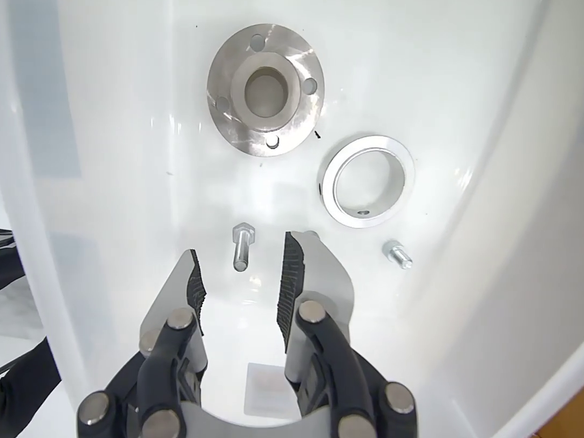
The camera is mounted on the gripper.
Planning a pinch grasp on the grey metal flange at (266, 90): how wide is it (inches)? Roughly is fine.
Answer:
I'd say 2 in.
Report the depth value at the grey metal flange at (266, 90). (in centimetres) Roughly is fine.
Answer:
I'd estimate 11 cm.
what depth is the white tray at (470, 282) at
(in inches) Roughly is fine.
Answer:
The depth is 7 in.
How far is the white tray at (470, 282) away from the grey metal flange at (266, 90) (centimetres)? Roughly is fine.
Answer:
They're about 19 cm apart.
